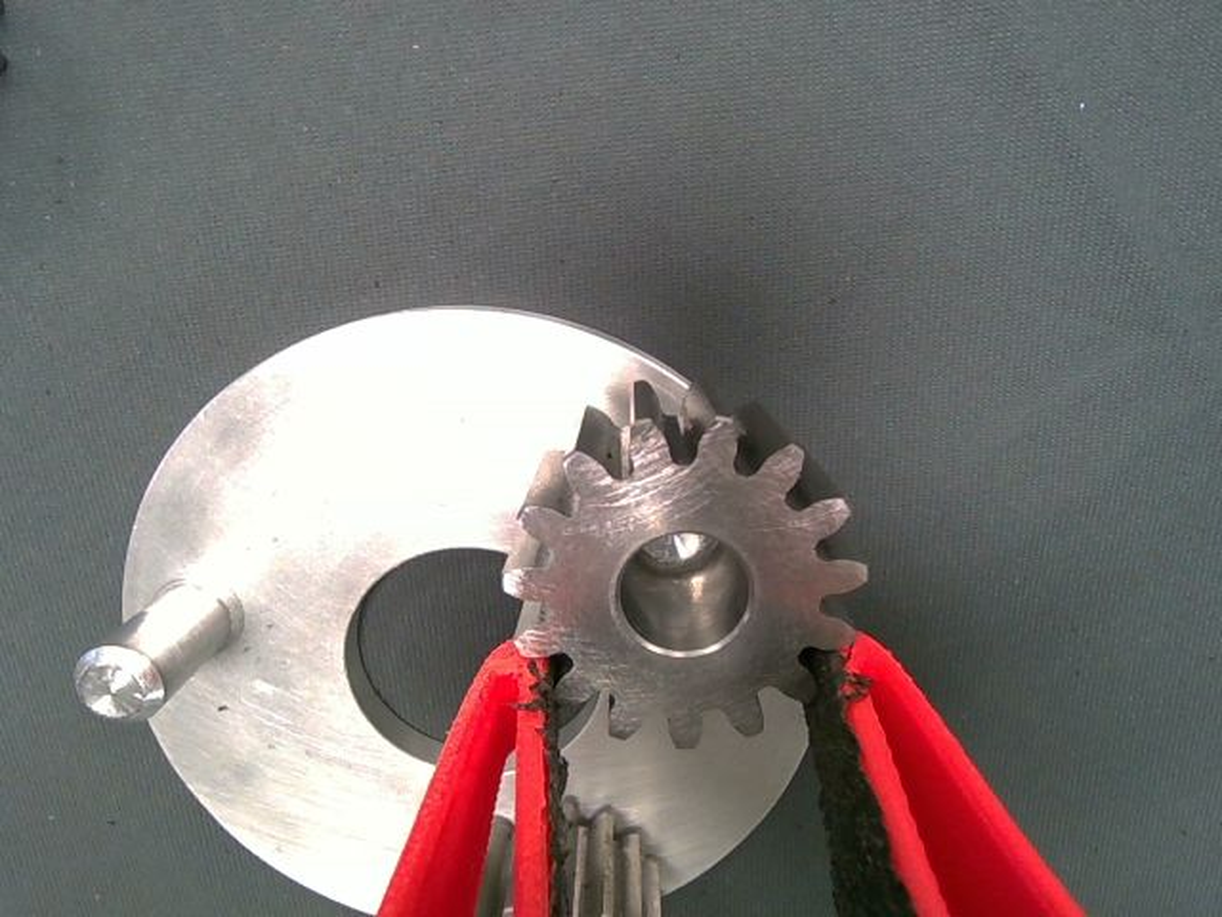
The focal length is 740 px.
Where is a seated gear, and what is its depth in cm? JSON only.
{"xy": [602, 874], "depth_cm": 13.8}
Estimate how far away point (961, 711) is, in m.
0.155
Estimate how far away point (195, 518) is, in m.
0.134
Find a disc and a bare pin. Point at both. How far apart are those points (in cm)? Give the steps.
Disc: at (287, 497), depth ≈ 13.3 cm
Bare pin: at (153, 648), depth ≈ 11.9 cm
Gap across the image ≈ 2.9 cm
Depth gap = 13.3 - 11.9 = 1.4 cm
Total distance = sqrt(gap across the image^2 + depth gap^2) = sqrt(2.9^2 + 1.4^2) = 3.2 cm
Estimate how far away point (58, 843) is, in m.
0.165
